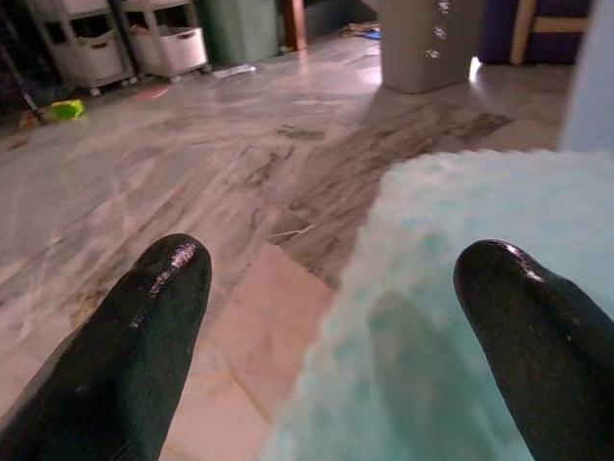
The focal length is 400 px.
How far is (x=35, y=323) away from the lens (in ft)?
2.52

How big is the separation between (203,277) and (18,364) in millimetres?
801

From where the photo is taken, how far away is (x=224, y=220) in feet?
3.07

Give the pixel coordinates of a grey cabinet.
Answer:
(425, 40)

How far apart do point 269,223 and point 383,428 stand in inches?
31.46

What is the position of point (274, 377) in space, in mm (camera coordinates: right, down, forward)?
(-49, 221, 590)

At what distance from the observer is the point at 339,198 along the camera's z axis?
37.52 inches

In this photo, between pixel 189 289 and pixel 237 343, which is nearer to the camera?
pixel 189 289

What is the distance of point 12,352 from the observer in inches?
28.36

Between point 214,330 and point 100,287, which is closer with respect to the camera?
point 214,330

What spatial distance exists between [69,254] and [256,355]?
56.2 cm

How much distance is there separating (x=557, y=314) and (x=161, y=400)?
2.88 inches

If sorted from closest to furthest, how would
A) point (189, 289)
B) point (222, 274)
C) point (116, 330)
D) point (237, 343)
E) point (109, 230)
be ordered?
point (116, 330) < point (189, 289) < point (237, 343) < point (222, 274) < point (109, 230)

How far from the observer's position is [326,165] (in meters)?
1.09

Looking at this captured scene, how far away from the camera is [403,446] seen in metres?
0.11

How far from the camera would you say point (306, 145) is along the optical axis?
1223 millimetres

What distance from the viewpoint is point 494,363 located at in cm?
8.7

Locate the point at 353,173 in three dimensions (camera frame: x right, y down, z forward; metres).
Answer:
(0.123, -0.150, 1.040)
